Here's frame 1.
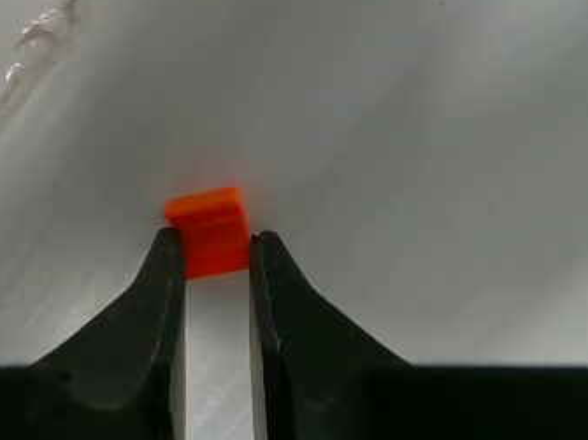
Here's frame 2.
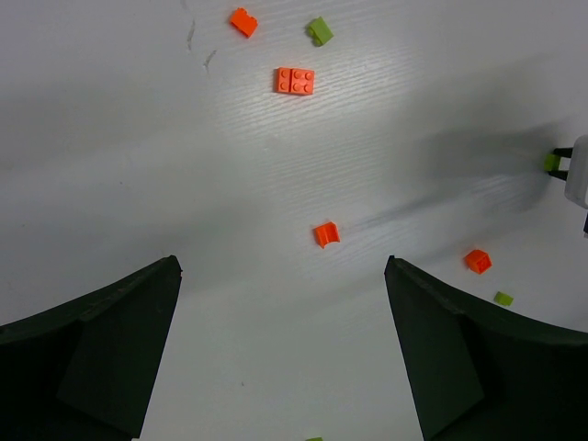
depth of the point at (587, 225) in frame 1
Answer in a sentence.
The point at (587, 225) in frame 1 sits 5.9 inches from the camera.
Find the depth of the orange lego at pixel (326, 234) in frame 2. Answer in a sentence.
The depth of the orange lego at pixel (326, 234) in frame 2 is 11.4 inches.
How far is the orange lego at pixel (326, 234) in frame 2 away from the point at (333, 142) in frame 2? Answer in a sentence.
The 3D distance between the orange lego at pixel (326, 234) in frame 2 and the point at (333, 142) in frame 2 comes to 2.9 inches.
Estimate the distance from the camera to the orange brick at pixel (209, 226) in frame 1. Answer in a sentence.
Relative to the camera, the orange brick at pixel (209, 226) in frame 1 sits at a depth of 5.6 inches.
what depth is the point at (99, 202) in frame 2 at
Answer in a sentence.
The point at (99, 202) in frame 2 sits 9.4 inches from the camera.
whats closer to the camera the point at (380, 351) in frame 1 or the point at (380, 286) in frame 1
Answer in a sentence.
Comparing how far the point at (380, 351) in frame 1 and the point at (380, 286) in frame 1 are from the camera, the nearer is the point at (380, 351) in frame 1.
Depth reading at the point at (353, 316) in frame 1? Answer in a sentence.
The picture puts the point at (353, 316) in frame 1 at a depth of 6.1 inches.
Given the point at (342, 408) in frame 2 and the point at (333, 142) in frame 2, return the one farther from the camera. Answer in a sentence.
Out of the point at (342, 408) in frame 2 and the point at (333, 142) in frame 2, the one further from the camera is the point at (342, 408) in frame 2.
